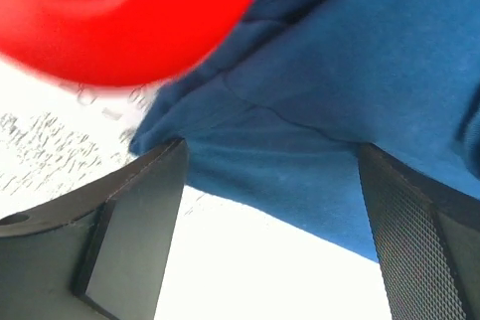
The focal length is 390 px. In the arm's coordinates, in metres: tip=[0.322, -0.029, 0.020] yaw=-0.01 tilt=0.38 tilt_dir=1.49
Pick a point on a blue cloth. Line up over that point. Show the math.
Blue cloth: pixel (424, 25)
Spot straight below the gripper: (268, 149)
Gap right in the picture ≈ 0.053 m
Gap up in the picture ≈ 0.049 m
Picture right, in the arm's axes = (cos(yaw), sin(yaw)) = (cos(-0.01), sin(-0.01)) = (1.000, -0.010)
Picture up, in the arm's axes = (-sin(yaw), cos(yaw)) = (0.010, 1.000)
Move = gap right × picture right + gap up × picture up = 0.053 × (1.000, -0.010) + 0.049 × (0.010, 1.000) = (0.053, 0.048) m
Target = tip + move = (0.322, -0.029) + (0.053, 0.048) = (0.375, 0.019) m
Distance to move = √(0.053² + 0.048²) = 0.072 m
Lined up before the move (within 0.02 m)? 0.072 ≥ 0.02, so no
